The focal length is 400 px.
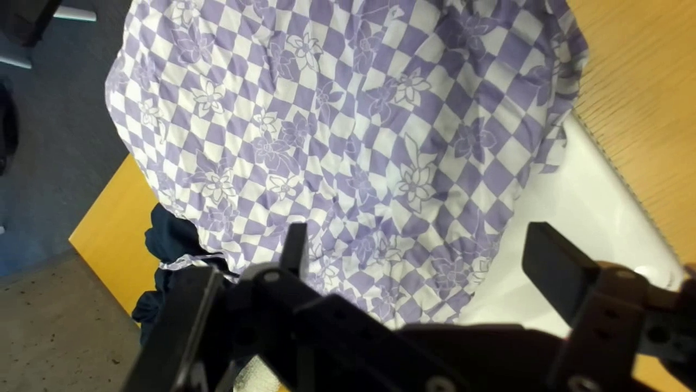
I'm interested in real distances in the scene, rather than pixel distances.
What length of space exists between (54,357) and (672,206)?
717 mm

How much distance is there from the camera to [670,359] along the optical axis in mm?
113

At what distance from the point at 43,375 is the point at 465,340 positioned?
0.657m

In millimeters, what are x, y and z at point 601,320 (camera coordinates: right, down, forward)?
(56, 28, 89)

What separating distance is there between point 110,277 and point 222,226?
0.429 meters

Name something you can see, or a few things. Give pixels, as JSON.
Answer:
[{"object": "dress", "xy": [348, 136]}]

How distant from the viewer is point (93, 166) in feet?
5.569

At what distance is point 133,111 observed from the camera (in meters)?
0.349

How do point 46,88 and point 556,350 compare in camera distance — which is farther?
point 46,88

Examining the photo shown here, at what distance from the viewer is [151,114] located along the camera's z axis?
34.6cm

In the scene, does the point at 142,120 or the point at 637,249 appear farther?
the point at 142,120

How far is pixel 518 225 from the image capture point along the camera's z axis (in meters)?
0.271

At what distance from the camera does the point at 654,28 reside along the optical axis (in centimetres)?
22.4

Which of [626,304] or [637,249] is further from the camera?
[637,249]

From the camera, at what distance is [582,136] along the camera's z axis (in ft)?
0.780

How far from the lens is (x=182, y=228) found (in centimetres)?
45.8

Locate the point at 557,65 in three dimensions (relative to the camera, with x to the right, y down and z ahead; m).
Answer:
(0.119, -0.075, 0.227)

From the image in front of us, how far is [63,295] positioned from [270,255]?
0.486 m
